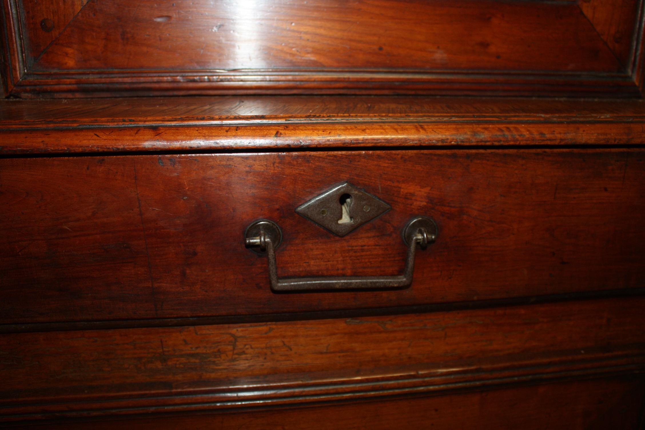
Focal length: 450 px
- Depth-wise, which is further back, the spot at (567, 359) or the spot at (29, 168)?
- The spot at (567, 359)
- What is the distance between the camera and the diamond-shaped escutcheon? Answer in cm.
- About 29.8cm
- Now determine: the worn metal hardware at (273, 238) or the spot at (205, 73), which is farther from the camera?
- The spot at (205, 73)
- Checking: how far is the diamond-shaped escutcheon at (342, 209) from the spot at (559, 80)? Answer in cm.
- About 24.5cm
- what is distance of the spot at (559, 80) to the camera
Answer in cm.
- About 39.3cm
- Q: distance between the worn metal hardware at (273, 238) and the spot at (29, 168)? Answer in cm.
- About 15.0cm
